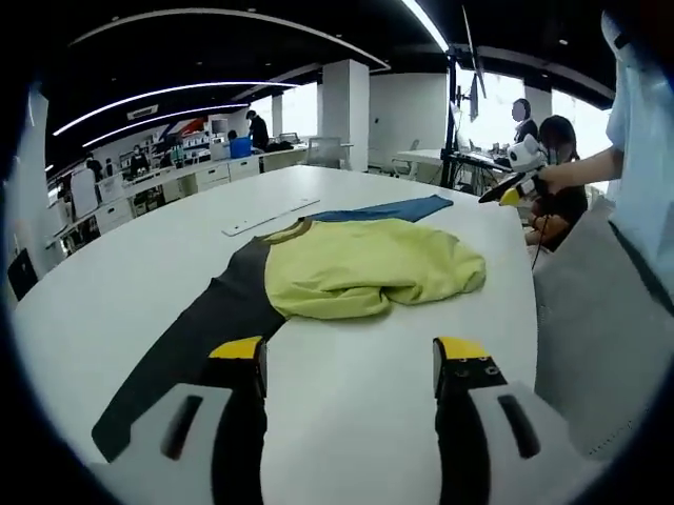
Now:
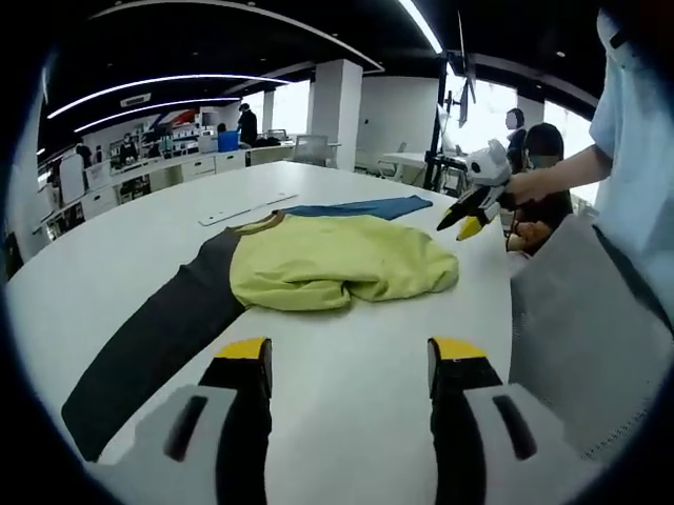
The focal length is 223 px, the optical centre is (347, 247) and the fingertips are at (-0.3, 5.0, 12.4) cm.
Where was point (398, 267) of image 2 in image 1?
[431, 270]
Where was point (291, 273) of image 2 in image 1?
[327, 281]
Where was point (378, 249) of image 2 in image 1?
[409, 253]
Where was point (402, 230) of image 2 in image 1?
[429, 233]
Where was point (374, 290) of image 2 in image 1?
[410, 295]
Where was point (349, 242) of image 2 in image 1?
[380, 247]
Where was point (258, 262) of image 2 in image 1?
[292, 271]
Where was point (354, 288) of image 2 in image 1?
[391, 294]
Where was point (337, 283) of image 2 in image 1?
[375, 289]
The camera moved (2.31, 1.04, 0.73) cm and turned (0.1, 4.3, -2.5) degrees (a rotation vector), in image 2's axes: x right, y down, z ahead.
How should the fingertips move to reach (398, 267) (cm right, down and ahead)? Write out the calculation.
Same point in image 1: (431, 270)
Lens distortion: too large to triangulate
Estimated depth: about 30.4 cm
Right of the camera: about 7.2 cm
Down from the camera: about 2.9 cm
From the fingertips = (right, down, depth) - fingertips = (7.2, 2.9, 30.4) - (-0.3, 5.0, 12.4) = (7.5, -2.1, 18.0) cm
Would closing now pinch that exact spot? no
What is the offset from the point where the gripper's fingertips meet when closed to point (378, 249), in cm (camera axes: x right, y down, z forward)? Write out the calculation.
Same point in image 1: (409, 253)
Lens distortion: too large to triangulate
Estimated depth: about 35.5 cm
Right of the camera: about 5.1 cm
Down from the camera: about 0.4 cm
From the fingertips = (right, down, depth) - fingertips = (5.1, 0.4, 35.5) - (-0.3, 5.0, 12.4) = (5.4, -4.6, 23.1) cm
Would closing now pinch that exact spot? no
